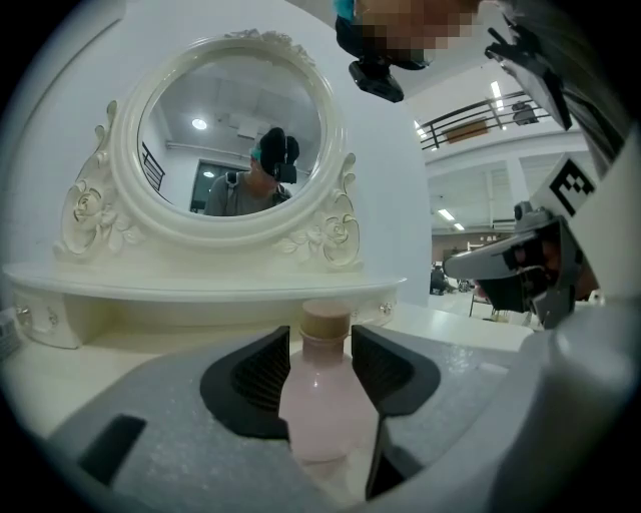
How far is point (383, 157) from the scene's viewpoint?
486mm

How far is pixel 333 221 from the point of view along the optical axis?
0.337 metres

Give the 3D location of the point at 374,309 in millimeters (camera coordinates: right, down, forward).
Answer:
(95, 98, 252)

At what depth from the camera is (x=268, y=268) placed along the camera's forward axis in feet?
0.901

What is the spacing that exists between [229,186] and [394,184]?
0.552 meters

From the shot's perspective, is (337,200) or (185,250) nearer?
(185,250)

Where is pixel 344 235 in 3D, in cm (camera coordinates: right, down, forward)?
(5.3, -4.1, 34.0)

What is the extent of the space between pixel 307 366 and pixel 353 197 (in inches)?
14.92

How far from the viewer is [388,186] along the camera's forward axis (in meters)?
0.497

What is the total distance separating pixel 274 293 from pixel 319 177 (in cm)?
26.4

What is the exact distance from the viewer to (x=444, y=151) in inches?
74.40

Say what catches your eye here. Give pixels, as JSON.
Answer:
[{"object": "raised shelf", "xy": [199, 281]}, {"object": "pale pink bottle", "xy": [318, 401]}, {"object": "ornate oval mirror", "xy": [231, 139]}]

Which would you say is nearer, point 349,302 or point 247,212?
point 349,302

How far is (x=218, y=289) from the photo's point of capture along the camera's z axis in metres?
0.143

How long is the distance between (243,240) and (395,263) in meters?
0.493

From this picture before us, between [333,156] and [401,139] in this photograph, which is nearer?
[333,156]

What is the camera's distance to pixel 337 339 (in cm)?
9.7

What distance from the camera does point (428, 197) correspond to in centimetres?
77.9
